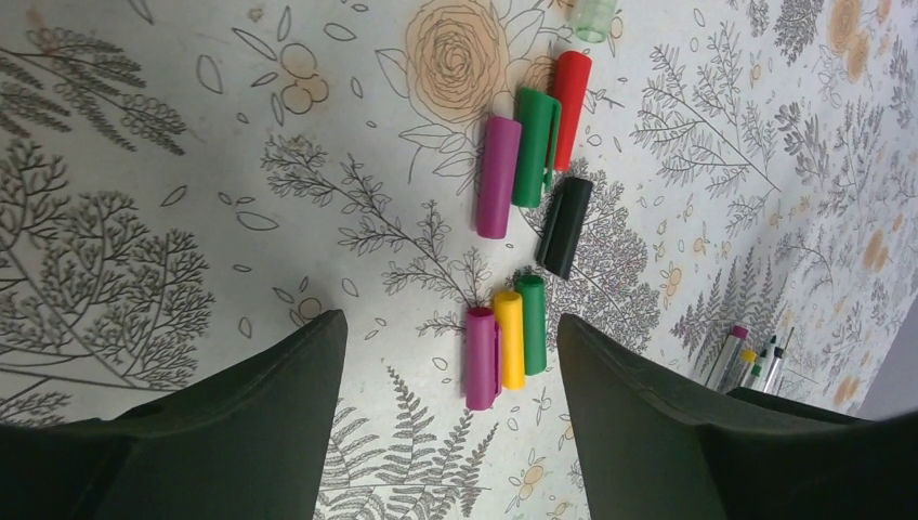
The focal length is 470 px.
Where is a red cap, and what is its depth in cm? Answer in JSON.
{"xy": [568, 108], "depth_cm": 16.9}
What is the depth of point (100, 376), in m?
0.119
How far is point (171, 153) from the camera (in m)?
0.115
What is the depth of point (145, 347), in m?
0.123
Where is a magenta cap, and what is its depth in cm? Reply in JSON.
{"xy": [481, 356], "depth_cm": 18.0}
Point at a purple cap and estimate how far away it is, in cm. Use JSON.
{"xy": [498, 178], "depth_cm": 16.0}
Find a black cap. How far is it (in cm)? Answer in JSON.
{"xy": [565, 228], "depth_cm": 18.7}
